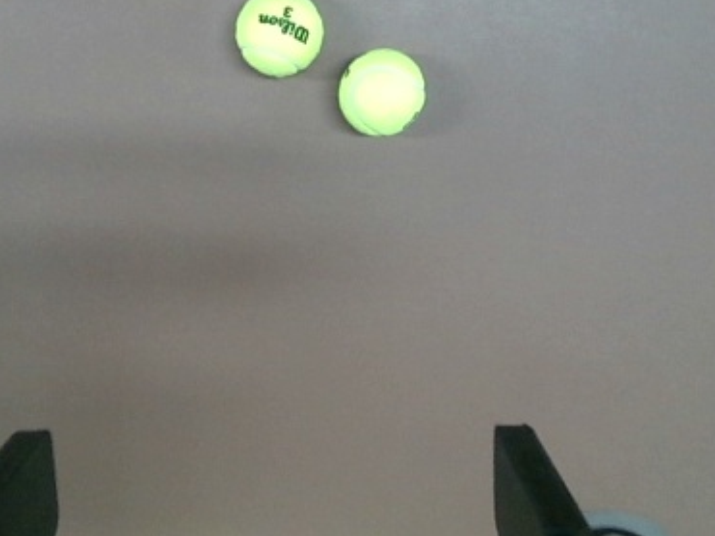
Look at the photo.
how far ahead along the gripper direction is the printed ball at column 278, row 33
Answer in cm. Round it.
Approximately 41 cm.
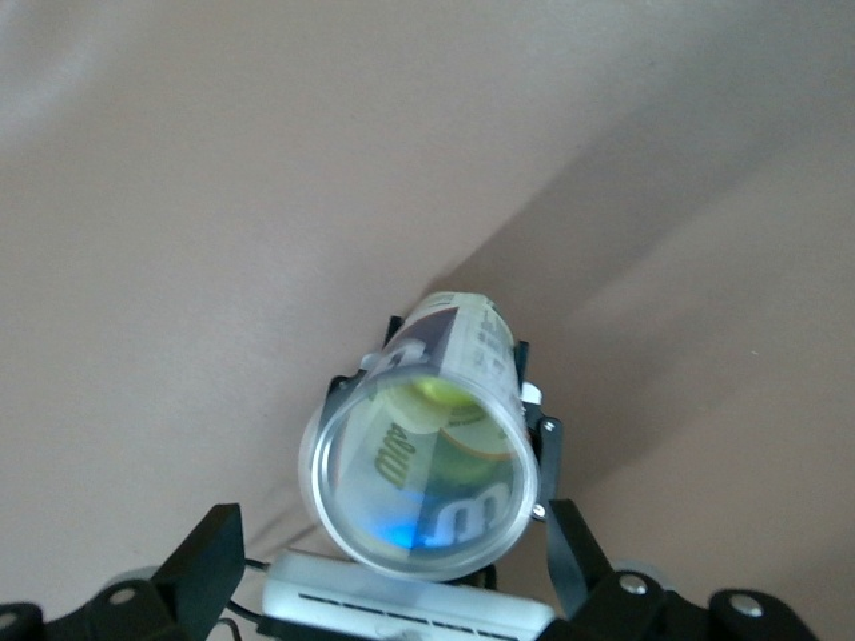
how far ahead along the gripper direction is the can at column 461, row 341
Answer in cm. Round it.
Approximately 3 cm.
